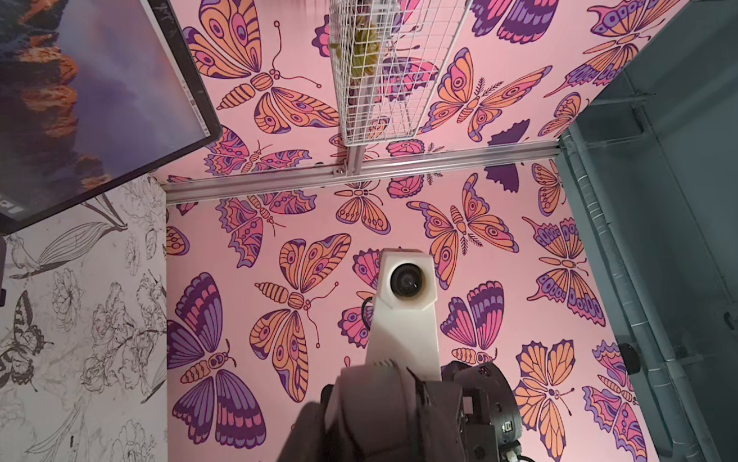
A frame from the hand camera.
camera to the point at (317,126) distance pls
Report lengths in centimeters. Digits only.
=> 71.4
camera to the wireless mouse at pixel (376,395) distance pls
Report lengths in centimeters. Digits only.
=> 9.1
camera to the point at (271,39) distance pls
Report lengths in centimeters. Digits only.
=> 50.8
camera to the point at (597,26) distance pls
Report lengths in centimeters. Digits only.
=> 59.8
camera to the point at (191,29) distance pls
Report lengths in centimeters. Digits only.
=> 46.4
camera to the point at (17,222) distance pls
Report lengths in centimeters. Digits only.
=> 33.1
